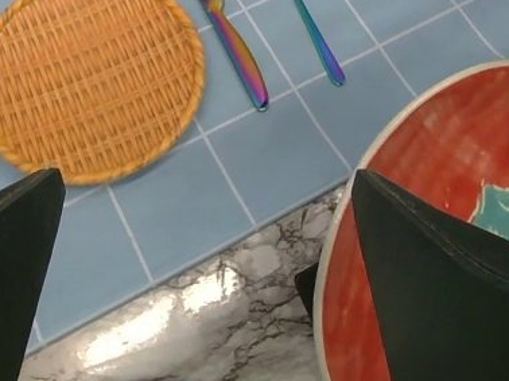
> In which direction and by how much should the end effector translate sideways to align with the red-rimmed plate at (450, 144) (centimeters)?
About 11.3 centimetres right.
> Robot, how far forward along the gripper's pointing direction is the red-rimmed plate at (450, 144) from your fingertips (centimeters)?
7.1 centimetres along the approach axis.
